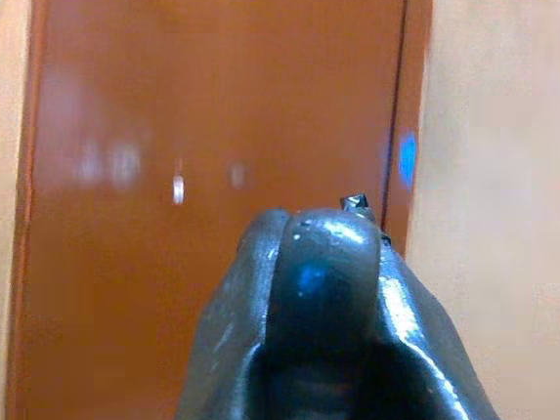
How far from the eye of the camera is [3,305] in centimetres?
93.6

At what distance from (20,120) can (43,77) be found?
0.370ft

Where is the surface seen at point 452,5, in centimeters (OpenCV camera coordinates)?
(26.6, -31.7, 60.6)

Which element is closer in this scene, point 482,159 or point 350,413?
point 350,413

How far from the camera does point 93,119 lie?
858 mm

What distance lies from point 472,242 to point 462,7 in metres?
0.36

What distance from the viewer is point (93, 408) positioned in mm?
902

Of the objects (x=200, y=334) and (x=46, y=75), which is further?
(x=46, y=75)

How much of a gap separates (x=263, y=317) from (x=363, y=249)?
1.9cm

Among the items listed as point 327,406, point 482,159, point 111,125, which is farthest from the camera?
point 111,125

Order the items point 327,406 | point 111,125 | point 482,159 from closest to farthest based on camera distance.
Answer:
1. point 327,406
2. point 482,159
3. point 111,125

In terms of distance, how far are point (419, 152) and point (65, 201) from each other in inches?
29.18

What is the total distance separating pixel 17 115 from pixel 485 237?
978 millimetres

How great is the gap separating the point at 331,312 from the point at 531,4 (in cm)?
69.1

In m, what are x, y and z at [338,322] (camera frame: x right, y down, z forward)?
(0.008, 0.016, 0.057)

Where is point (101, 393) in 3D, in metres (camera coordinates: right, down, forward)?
(-0.396, 0.405, 0.893)

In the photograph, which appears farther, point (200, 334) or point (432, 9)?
point (432, 9)

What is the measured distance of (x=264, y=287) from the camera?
0.220ft

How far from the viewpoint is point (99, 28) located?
0.84 metres

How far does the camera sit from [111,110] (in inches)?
33.40

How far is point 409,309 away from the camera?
0.213 ft

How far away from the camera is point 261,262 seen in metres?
0.07

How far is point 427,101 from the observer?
62.6 cm
